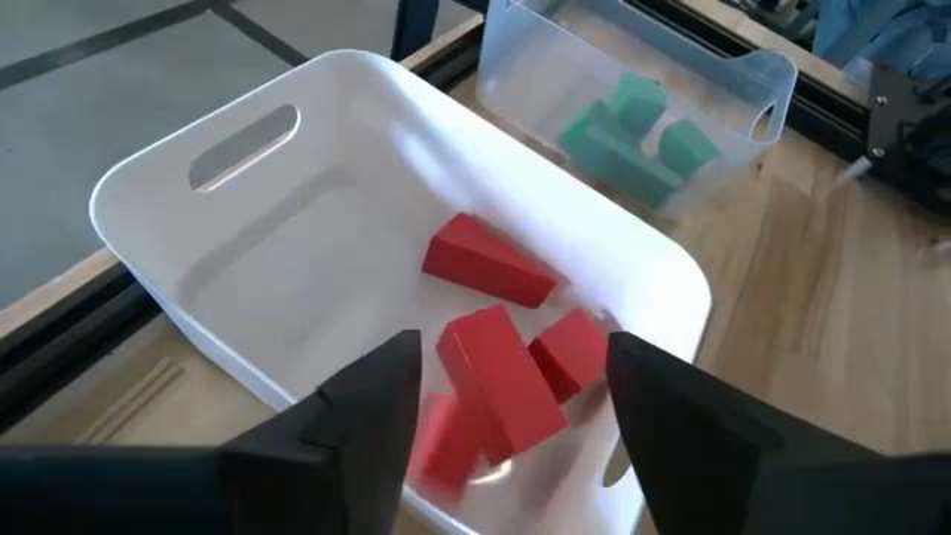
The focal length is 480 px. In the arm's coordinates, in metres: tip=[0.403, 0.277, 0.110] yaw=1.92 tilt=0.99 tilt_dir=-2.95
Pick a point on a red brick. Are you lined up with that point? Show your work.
Red brick: at (473, 259)
Where the gripper would land if lowered vertically: (439, 475)
Gap right in the picture ≈ 0.009 m
Gap up in the picture ≈ 0.097 m
Picture right, in the arm's axes = (cos(yaw), sin(yaw)) = (cos(1.92), sin(1.92)) = (-0.342, 0.940)
Picture up, in the arm's axes = (-sin(yaw), cos(yaw)) = (-0.940, -0.342)
Move = gap right · picture right + gap up · picture up = 0.009 · (-0.342, 0.940) + 0.097 · (-0.940, -0.342) = (-0.094, -0.025) m
Goal = tip + move = (0.403, 0.277) + (-0.094, -0.025) = (0.309, 0.252) m
Distance to move = √((-0.094)² + (-0.025)²) = 0.097 m
Lined up (within 0.02 m)? 0.097 ≥ 0.02, so no
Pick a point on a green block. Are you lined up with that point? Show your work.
Green block: at (688, 149)
Where the gripper would land if lowered vertically: (439, 475)
Gap right in the picture ≈ 0.139 m
Gap up in the picture ≈ 0.185 m
Picture right, in the arm's axes = (cos(yaw), sin(yaw)) = (cos(1.92), sin(1.92)) = (-0.342, 0.940)
Picture up, in the arm's axes = (-sin(yaw), cos(yaw)) = (-0.940, -0.342)
Move = gap right · picture right + gap up · picture up = 0.139 · (-0.342, 0.940) + 0.185 · (-0.940, -0.342) = (-0.221, 0.067) m
Goal = tip + move = (0.403, 0.277) + (-0.221, 0.067) = (0.182, 0.344) m
Distance to move = √((-0.221)² + 0.067²) = 0.231 m
Lined up (within 0.02 m)? 0.231 ≥ 0.02, so no
